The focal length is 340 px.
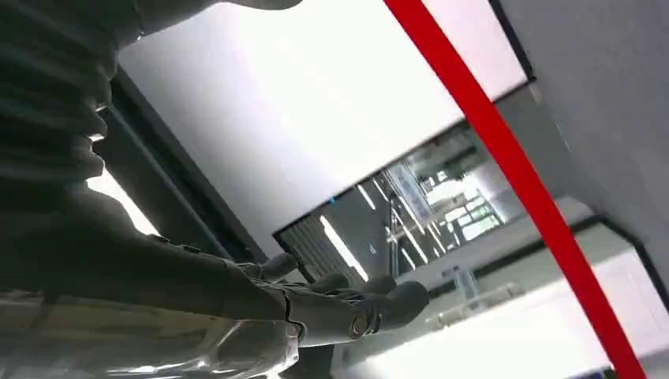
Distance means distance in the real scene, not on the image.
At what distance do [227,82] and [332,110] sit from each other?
84.6 centimetres

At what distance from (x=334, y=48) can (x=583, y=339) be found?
2881 mm

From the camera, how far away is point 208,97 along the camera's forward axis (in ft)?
8.94

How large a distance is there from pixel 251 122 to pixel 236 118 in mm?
128

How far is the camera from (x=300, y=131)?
9.013 ft

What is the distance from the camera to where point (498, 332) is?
104.14 inches

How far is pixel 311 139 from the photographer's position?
2768 millimetres

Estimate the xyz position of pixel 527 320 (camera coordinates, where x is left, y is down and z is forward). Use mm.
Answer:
(-1474, 986, 2584)

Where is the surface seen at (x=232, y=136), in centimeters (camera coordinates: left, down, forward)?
(85.0, -46.4, 283.8)

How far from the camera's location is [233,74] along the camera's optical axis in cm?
262.0

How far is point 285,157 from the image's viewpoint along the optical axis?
112.71 inches

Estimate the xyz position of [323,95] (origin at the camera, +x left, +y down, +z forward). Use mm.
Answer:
(87, -733, 2606)

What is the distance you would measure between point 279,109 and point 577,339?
290.1cm

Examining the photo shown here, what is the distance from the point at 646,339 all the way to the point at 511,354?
0.92m

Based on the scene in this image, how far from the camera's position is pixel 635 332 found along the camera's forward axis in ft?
8.04

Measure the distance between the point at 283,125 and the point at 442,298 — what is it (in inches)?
79.05

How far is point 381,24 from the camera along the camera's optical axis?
2.35m

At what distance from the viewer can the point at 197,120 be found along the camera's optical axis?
282.3 cm
